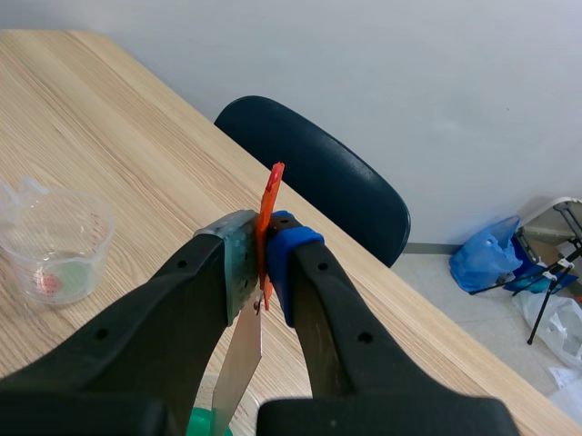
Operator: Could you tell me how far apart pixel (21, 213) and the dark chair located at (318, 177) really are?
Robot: 45.4 cm
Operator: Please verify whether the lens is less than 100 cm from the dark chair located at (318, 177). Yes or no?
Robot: yes
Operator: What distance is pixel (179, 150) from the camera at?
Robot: 59.9 cm
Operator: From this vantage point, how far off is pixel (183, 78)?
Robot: 90.3 cm
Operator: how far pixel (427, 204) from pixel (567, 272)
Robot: 90.1 cm
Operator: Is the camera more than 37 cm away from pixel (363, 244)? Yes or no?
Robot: yes
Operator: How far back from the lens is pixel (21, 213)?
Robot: 33.1 cm
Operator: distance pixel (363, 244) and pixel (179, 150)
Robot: 35.5 cm
